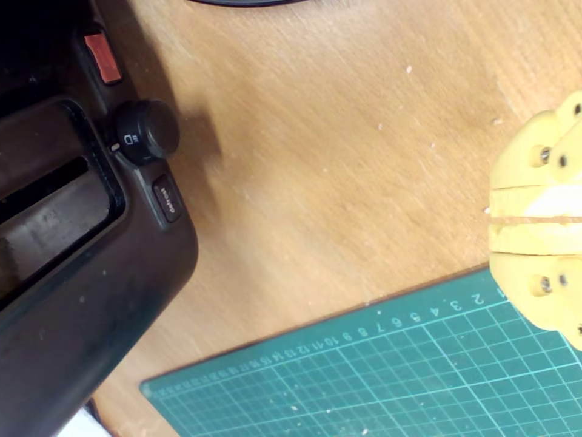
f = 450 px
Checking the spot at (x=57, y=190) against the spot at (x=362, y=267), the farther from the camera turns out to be the spot at (x=362, y=267).
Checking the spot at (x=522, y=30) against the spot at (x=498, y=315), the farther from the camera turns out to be the spot at (x=498, y=315).
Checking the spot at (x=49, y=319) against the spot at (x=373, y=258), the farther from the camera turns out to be the spot at (x=373, y=258).
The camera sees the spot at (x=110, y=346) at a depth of 0.23 m.
